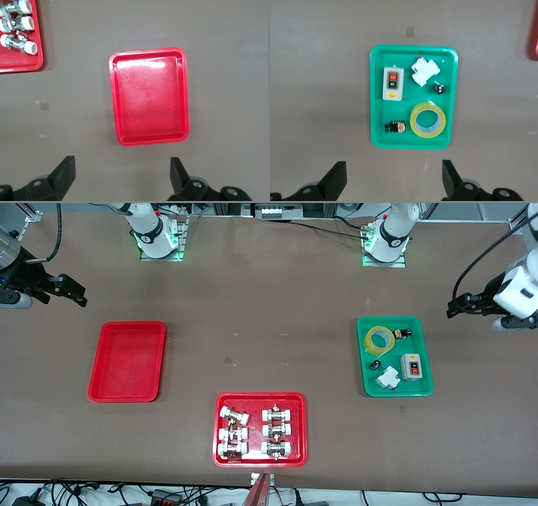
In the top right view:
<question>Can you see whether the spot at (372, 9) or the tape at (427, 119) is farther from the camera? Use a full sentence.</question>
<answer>Between the spot at (372, 9) and the tape at (427, 119), the greater distance from the camera belongs to the tape at (427, 119).</answer>
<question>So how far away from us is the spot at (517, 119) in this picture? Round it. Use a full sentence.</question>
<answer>The distance between the lens and the spot at (517, 119) is 22 inches.</answer>
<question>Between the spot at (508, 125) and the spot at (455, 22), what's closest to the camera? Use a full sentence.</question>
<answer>From the camera's viewpoint, the closer of the spot at (508, 125) and the spot at (455, 22) is the spot at (455, 22).</answer>
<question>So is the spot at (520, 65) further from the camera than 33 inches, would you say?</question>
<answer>no</answer>
